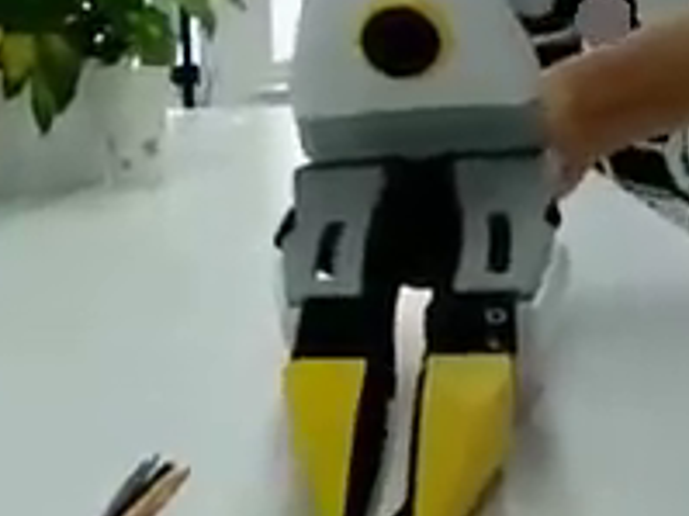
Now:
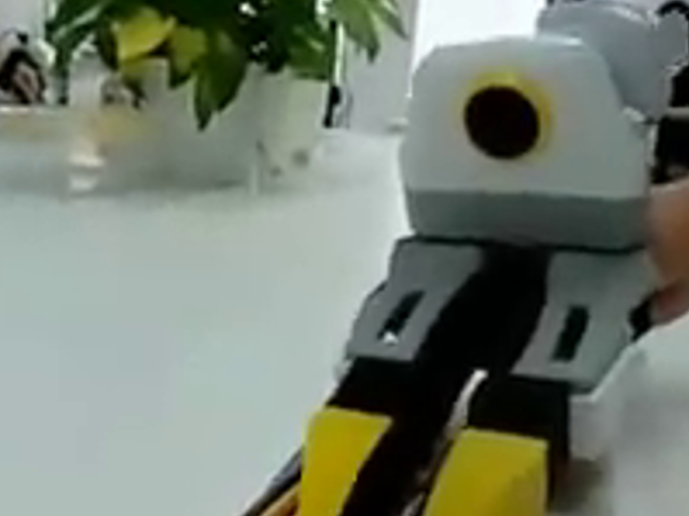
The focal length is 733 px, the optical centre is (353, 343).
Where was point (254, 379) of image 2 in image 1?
[95, 394]
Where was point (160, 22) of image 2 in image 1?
out of view
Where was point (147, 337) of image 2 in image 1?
out of view
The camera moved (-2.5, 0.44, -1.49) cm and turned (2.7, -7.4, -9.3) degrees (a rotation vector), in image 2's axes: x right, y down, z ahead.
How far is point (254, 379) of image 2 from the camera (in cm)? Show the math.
Same point in image 1: (95, 394)
Lens distortion: too large to triangulate
Depth ≈ 27.6 cm
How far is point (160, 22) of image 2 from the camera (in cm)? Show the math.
Same point in image 1: out of view, so can't triangulate
Depth ≈ 58.9 cm
